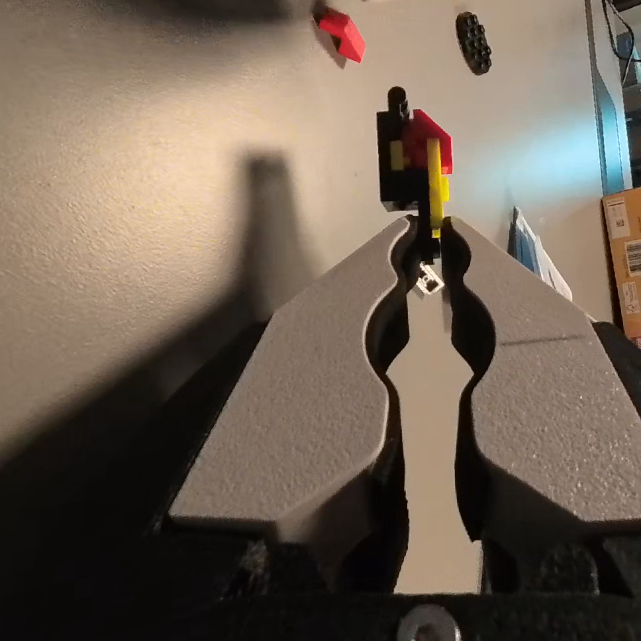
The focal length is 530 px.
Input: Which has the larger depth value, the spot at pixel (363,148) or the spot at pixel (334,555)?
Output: spot at pixel (363,148)
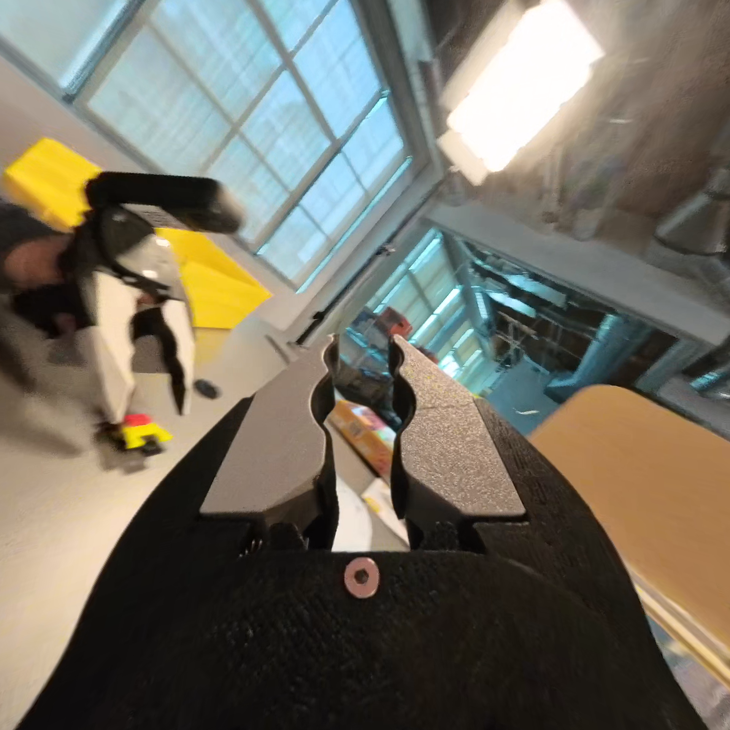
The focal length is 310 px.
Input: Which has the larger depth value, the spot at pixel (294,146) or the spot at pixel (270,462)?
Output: spot at pixel (294,146)
